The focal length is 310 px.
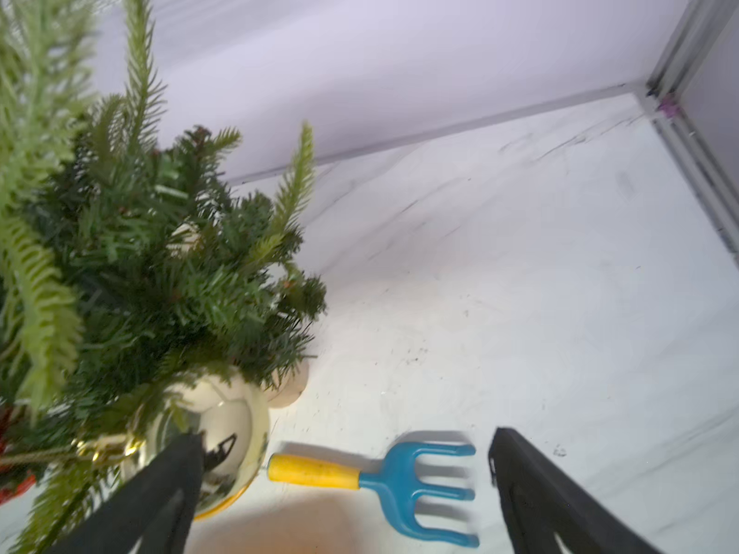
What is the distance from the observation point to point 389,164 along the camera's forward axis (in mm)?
499

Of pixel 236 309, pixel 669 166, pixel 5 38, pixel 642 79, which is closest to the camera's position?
pixel 5 38

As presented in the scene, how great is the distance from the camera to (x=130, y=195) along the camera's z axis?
125mm

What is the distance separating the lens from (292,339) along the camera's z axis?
0.676 ft

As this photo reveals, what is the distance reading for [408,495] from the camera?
0.302m

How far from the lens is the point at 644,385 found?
31.5 cm

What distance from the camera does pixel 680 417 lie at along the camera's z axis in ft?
0.987

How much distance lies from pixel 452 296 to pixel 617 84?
0.393m

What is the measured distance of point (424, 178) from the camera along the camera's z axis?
47.1cm

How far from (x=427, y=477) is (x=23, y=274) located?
1.117 ft

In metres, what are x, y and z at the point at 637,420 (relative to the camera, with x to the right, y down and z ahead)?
(0.240, 0.121, 0.305)

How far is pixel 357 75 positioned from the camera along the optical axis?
447mm

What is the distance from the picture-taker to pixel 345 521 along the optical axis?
317mm

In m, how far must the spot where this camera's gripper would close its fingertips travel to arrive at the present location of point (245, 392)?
0.060

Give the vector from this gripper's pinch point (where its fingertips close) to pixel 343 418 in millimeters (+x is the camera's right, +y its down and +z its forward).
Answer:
(-24, 102, 262)

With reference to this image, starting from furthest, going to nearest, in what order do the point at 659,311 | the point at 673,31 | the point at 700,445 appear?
the point at 673,31 > the point at 659,311 > the point at 700,445

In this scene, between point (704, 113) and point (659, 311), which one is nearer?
point (659, 311)

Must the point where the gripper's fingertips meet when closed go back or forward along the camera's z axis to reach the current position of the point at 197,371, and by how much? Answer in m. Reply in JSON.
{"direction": "forward", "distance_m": 0.037}

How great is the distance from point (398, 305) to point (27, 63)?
359 mm

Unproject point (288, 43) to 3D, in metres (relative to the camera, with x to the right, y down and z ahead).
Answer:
(-0.110, -0.293, 0.404)

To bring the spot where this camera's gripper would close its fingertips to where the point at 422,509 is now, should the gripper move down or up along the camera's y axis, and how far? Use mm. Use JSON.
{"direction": "down", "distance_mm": 160}

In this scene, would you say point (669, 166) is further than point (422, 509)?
Yes

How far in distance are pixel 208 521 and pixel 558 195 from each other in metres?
0.552

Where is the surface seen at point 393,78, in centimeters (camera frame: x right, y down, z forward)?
(3.3, -27.1, 45.4)

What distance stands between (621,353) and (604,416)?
0.061m

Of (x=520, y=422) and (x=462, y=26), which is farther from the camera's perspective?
(x=462, y=26)

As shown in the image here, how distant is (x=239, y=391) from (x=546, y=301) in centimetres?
34.2
